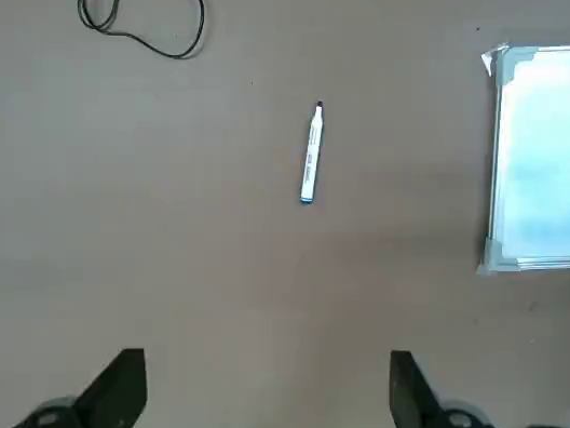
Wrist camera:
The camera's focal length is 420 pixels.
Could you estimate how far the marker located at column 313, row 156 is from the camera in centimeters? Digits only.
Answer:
56.8
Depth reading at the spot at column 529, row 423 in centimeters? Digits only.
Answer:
63.6
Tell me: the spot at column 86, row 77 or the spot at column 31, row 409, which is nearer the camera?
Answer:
spot at column 86, row 77
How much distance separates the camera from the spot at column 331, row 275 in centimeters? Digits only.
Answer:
60.5
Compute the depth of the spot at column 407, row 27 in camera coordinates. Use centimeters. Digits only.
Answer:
54.0
